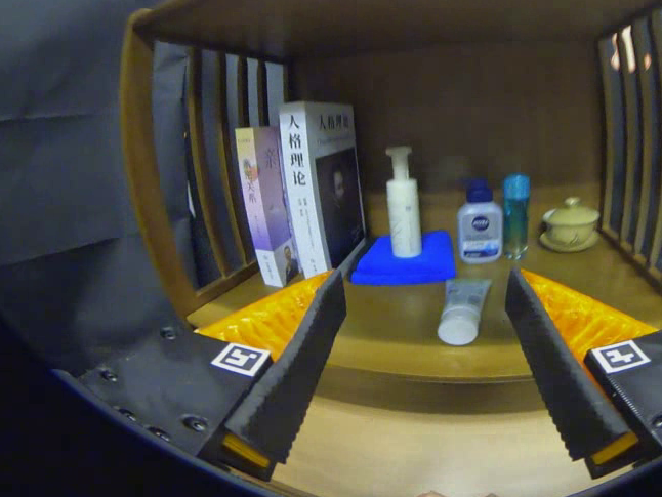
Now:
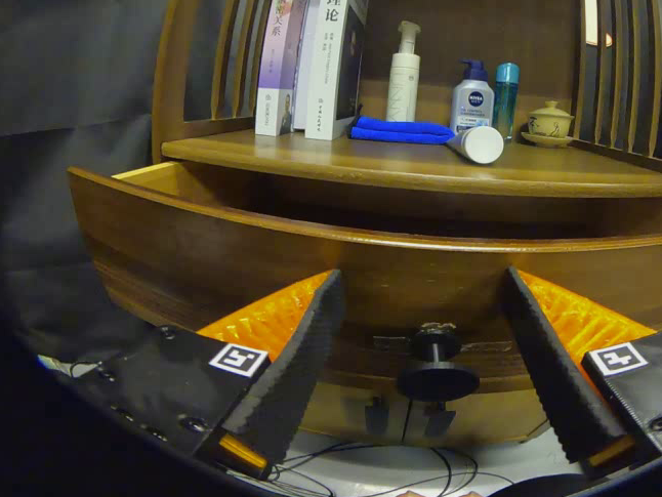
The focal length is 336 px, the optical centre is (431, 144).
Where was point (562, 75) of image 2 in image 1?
[587, 151]
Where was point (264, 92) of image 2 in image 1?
[261, 253]
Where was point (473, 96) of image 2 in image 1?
[478, 221]
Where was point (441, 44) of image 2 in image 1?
[443, 142]
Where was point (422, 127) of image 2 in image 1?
[423, 265]
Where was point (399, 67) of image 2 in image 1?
[394, 197]
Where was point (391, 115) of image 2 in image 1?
[395, 244]
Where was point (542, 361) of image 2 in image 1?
on the gripper
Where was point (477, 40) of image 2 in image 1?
[482, 130]
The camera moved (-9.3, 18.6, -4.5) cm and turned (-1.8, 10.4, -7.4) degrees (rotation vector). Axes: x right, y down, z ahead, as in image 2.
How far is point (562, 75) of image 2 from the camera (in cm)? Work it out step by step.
Same point in image 1: (587, 151)
Lens distortion: too large to triangulate
Depth: about 59.7 cm
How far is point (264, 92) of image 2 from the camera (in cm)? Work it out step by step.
Same point in image 1: (261, 253)
Lens distortion: too large to triangulate
Depth: about 36.6 cm
